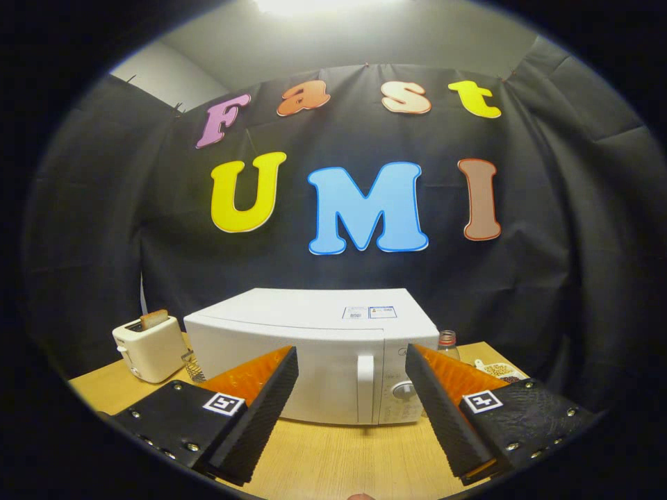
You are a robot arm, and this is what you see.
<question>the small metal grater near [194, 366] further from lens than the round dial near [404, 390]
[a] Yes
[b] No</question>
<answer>[a]</answer>
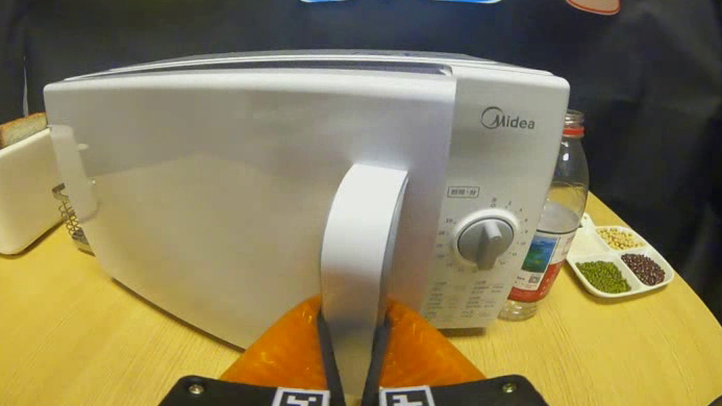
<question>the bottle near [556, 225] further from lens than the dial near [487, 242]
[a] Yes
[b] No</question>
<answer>[a]</answer>
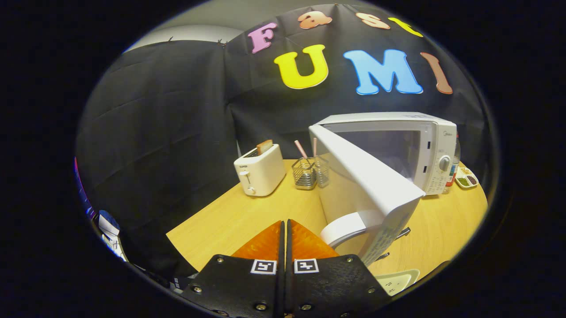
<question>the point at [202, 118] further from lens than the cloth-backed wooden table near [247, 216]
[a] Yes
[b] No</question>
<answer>[a]</answer>
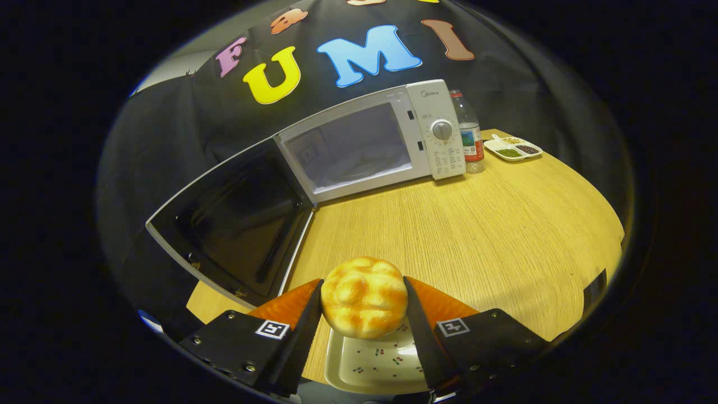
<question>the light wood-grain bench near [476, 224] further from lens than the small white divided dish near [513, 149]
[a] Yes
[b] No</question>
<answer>[b]</answer>
